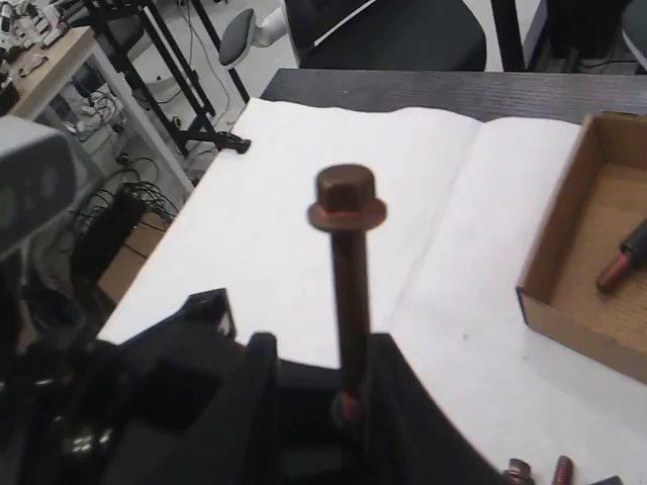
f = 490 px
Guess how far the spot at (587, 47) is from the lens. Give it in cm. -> 129.5
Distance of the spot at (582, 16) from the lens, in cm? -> 124.1
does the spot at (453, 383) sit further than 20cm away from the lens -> Yes.
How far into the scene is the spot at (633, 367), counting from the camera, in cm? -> 29.6
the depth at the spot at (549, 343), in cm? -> 33.3
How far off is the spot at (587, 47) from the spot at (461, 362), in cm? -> 122.4
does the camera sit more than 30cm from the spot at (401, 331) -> Yes.
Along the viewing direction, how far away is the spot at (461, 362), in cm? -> 35.3
